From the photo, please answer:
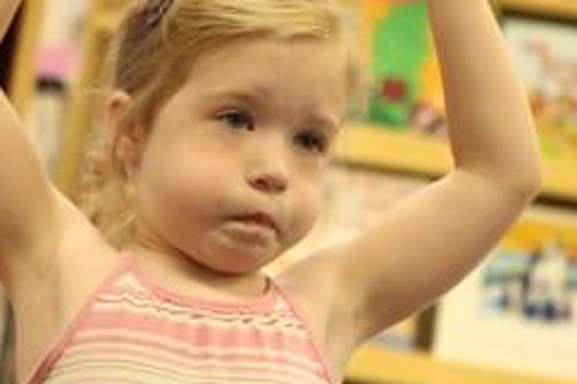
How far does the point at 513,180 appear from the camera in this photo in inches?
54.7

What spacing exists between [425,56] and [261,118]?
160cm

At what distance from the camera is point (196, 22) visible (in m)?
1.35

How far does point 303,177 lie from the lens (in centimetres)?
132

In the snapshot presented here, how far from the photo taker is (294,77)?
1326 mm

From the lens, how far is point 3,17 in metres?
1.30

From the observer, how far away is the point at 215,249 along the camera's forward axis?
4.33 ft

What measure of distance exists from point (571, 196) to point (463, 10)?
1.55 meters

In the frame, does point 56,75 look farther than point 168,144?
Yes

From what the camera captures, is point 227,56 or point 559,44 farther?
point 559,44

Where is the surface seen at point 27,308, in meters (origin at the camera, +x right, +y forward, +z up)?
(-0.16, 1.33, -0.07)

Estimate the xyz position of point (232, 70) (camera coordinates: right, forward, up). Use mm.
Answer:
(-34, 1325, 73)

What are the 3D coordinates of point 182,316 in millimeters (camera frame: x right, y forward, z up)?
(-63, 1311, -74)

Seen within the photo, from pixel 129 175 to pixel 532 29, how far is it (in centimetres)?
161

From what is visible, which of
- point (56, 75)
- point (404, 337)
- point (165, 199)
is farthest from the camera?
point (56, 75)

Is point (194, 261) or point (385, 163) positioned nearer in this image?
point (194, 261)

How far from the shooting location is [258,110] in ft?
4.34

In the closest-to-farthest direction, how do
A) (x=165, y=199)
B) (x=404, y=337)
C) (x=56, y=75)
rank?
1. (x=165, y=199)
2. (x=404, y=337)
3. (x=56, y=75)

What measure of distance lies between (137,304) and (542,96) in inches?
66.3

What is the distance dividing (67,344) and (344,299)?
19 cm

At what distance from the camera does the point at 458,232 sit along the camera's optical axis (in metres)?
1.38

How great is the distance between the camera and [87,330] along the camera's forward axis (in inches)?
51.1

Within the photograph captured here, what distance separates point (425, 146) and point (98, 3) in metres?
0.49
